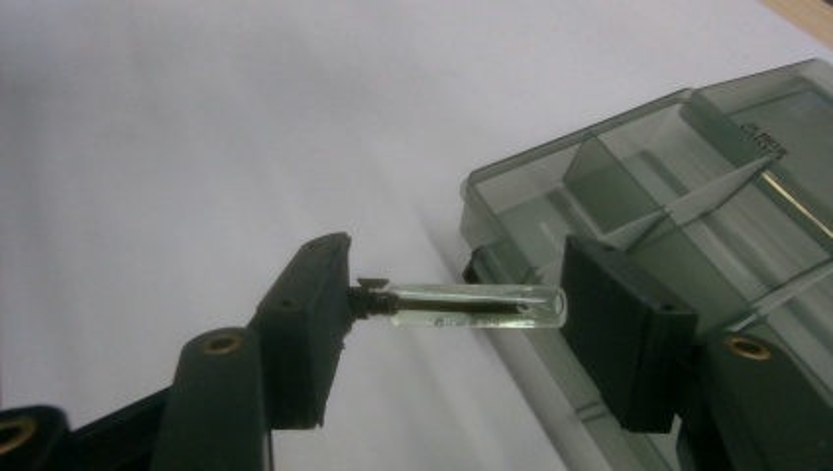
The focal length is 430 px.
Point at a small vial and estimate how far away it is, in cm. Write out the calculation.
Location: (498, 307)
Edge pixels: (365, 302), (564, 308)
Size in pixels = √((564 − 365)² + (308 − 302)²) = 199 px
True size ≈ 4.2 cm
Depth = focal length × true size ÷ size in pixels = 430 × 4.2 ÷ 199 = 9.1 cm
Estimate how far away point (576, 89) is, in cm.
26.1
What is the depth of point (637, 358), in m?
0.070
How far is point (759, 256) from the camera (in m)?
0.204
